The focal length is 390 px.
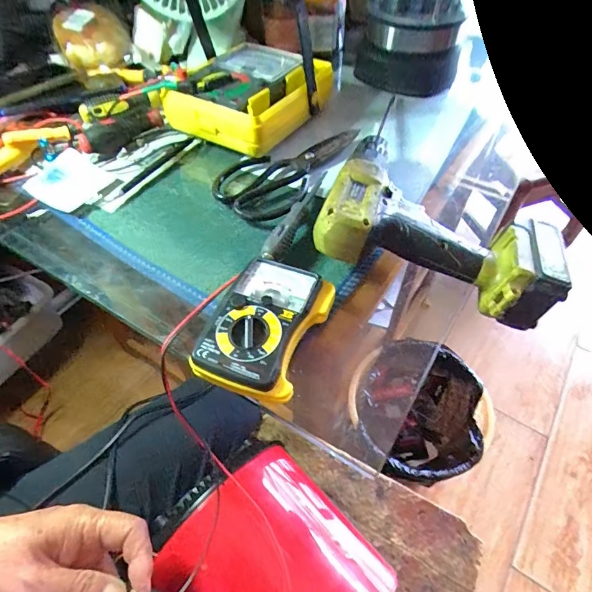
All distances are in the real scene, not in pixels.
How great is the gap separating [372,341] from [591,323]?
2.372 feet

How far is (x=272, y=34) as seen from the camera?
0.575 m

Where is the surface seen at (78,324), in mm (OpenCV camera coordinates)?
(-605, 79, 1095)

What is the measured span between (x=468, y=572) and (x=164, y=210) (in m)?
0.552

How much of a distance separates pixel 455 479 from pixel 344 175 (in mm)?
801

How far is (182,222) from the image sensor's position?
1.355 feet

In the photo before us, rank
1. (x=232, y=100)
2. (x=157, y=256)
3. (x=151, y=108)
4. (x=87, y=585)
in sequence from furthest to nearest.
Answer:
(x=151, y=108), (x=232, y=100), (x=157, y=256), (x=87, y=585)

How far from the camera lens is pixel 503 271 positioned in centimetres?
32.0

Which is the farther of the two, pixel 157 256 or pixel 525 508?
pixel 525 508

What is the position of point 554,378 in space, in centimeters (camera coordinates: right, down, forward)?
(66.8, 21.4, 102.0)

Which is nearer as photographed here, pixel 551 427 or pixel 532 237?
pixel 532 237

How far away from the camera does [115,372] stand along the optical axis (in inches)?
42.56

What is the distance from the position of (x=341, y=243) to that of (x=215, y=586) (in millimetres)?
320

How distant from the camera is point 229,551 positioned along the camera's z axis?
13.85 inches

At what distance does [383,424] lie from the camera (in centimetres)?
85.1

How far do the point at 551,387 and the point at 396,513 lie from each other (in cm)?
72.0

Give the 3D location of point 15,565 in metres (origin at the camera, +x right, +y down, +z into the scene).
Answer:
(-0.185, 0.177, 0.260)

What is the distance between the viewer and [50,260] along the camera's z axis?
385mm

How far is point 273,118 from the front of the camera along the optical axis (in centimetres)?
43.4

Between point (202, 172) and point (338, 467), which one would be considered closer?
point (202, 172)

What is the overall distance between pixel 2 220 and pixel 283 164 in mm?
305

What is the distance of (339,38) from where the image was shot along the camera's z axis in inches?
24.77

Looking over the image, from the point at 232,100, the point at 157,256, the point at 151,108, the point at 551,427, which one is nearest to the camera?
the point at 157,256
